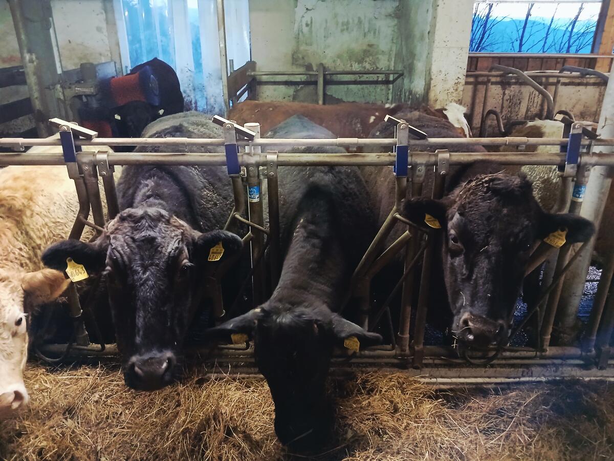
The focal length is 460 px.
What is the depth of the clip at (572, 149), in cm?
185.3
